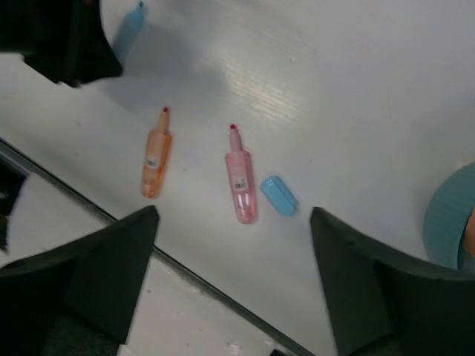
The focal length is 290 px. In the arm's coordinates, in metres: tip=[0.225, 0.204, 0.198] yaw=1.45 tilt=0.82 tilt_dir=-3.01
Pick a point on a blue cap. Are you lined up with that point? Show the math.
Blue cap: at (272, 187)
Going straight down, the gripper lands at: (282, 179)
Error right in the picture ≈ -0.009 m
Error up in the picture ≈ -0.007 m
Picture right, in the arm's axes = (cos(yaw), sin(yaw)) = (cos(1.45), sin(1.45)) = (0.121, 0.993)
Picture up, in the arm's axes = (-sin(yaw), cos(yaw)) = (-0.993, 0.121)
Move = error right · picture right + error up · picture up = -0.009 · (0.121, 0.993) + (-0.007) · (-0.993, 0.121) = (0.006, -0.010) m
New position = tip + move = (0.225, 0.204) + (0.006, -0.010) = (0.231, 0.194) m
Length of the move = √(0.006² + (-0.010)²) = 0.012 m
Lined up (within 0.02 m)? 0.012 < 0.02, so yes
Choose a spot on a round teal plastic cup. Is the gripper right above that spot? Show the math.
Round teal plastic cup: at (453, 202)
Going straight down, the gripper lands at: (282, 179)
Error right in the picture ≈ 0.146 m
Error up in the picture ≈ -0.008 m
Picture right, in the arm's axes = (cos(yaw), sin(yaw)) = (cos(1.45), sin(1.45)) = (0.121, 0.993)
Picture up, in the arm's axes = (-sin(yaw), cos(yaw)) = (-0.993, 0.121)
Move = error right · picture right + error up · picture up = 0.146 · (0.121, 0.993) + (-0.008) · (-0.993, 0.121) = (0.026, 0.144) m
New position = tip + move = (0.225, 0.204) + (0.026, 0.144) = (0.251, 0.348) m
Length of the move = √(0.026² + 0.144²) = 0.146 m
Lined up (within 0.02 m)? 0.146 ≥ 0.02, so no
